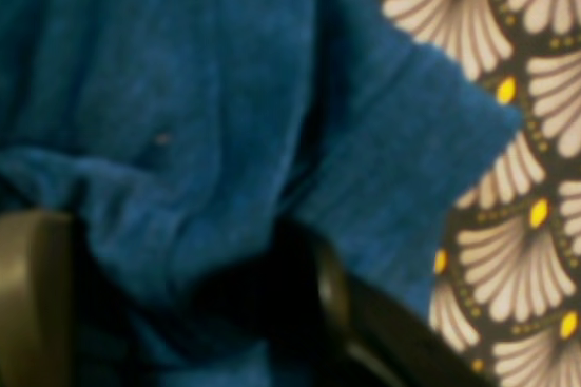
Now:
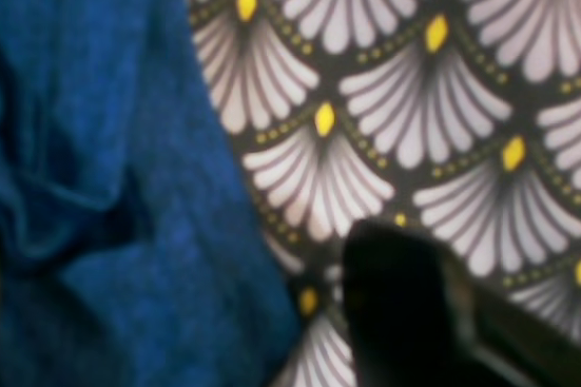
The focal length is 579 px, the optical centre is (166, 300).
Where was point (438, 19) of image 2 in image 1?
out of view
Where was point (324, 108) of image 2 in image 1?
[508, 81]
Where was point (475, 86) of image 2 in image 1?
out of view
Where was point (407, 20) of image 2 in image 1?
out of view
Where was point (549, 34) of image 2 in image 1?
out of view
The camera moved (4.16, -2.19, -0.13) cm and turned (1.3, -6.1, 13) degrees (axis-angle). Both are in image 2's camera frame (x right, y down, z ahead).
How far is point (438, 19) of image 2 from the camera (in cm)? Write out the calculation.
In image 1: out of view, so can't triangulate
Depth by eye ~ 11.3 cm
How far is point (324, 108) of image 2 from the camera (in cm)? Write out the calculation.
In image 1: (508, 81)
Lens distortion: small
Corrected for the turn = (508, 81) rotated by (-1.3, 6.1, -13) degrees = (530, -1)
Shift in x = 530 - 324 = 206 px
Pixels from centre = 530 - 166 = 364 px
Depth = (focal length * move right - pixels from centre * move ahead) / shift = (579 * 4.16 - 364 * (-0.13)) / 206 = (2408.64 - (-47.32)) / 206 = 2455.96 / 206 = 11.9 cm
